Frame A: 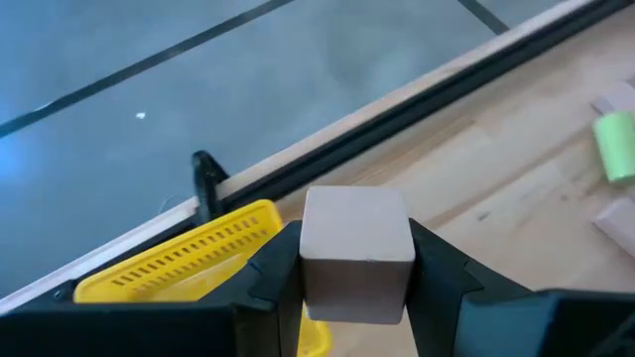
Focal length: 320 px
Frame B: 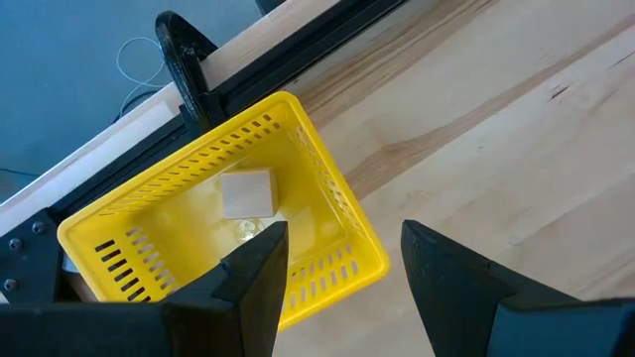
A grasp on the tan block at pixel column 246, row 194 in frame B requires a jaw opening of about 3.1 cm.
